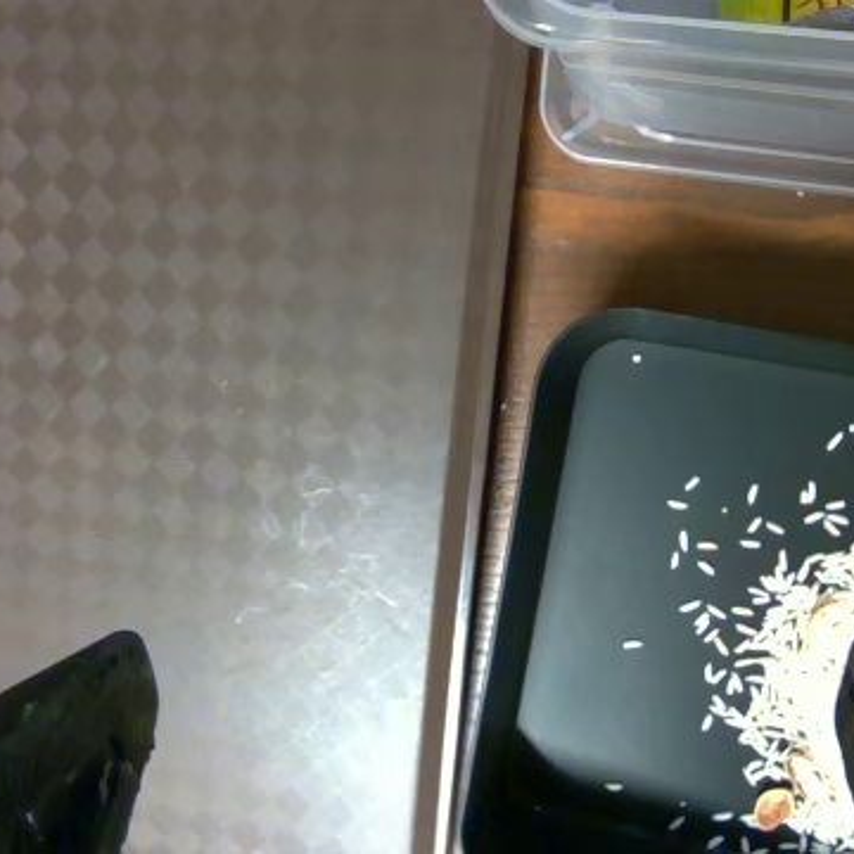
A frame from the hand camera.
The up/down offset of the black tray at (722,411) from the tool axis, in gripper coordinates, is 2.6 centimeters down.
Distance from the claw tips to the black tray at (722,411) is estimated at 16.8 centimeters.
